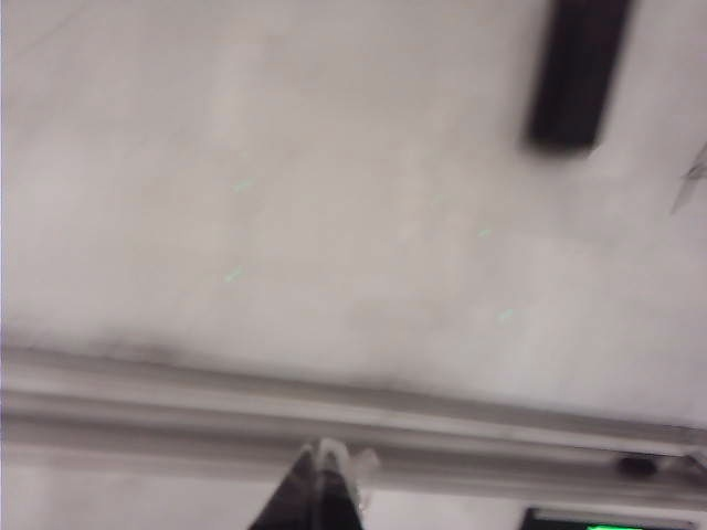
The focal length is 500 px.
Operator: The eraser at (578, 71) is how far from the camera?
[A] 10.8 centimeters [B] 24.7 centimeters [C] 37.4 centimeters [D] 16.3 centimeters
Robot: C
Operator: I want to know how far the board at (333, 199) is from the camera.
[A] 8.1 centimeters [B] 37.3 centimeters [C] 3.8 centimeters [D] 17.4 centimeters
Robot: B
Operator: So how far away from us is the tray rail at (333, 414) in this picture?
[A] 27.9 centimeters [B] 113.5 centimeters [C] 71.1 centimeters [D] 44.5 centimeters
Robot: D
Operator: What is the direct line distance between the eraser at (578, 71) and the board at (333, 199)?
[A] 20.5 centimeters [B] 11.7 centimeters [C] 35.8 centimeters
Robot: A
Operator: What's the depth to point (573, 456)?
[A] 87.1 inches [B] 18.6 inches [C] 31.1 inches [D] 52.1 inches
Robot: B
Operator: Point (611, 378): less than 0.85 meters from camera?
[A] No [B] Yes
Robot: B
